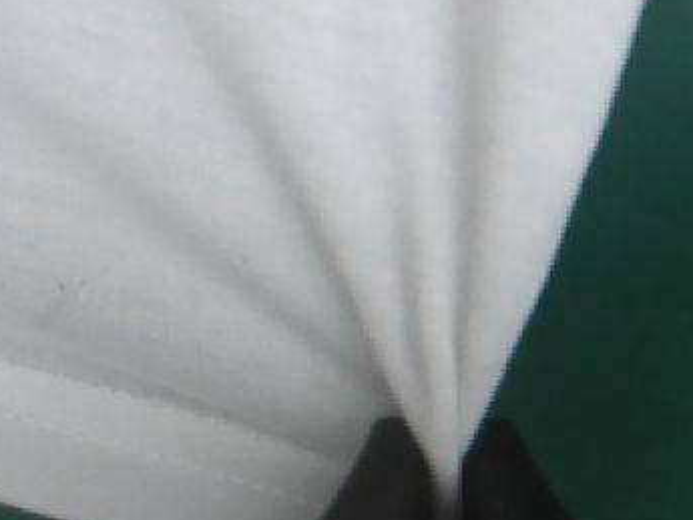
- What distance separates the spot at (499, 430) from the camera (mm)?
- 115 millimetres.
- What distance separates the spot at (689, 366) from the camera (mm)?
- 126 millimetres.
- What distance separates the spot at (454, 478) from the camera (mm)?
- 107 millimetres.
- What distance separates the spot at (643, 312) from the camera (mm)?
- 124 millimetres.
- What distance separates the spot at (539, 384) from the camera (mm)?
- 132 millimetres.
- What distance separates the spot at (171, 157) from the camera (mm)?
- 121 millimetres.
